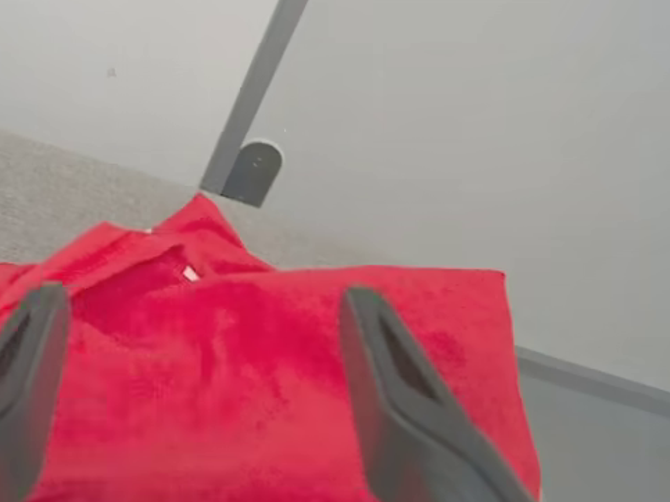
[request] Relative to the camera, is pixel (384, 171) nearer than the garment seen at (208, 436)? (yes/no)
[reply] no
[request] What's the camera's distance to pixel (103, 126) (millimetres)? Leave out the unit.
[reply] 543
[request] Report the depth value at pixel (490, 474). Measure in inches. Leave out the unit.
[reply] 3.1
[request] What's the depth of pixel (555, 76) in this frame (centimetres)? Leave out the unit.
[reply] 64.3
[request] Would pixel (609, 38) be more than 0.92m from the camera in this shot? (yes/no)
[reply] no
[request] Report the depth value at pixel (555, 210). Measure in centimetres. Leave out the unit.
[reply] 75.0
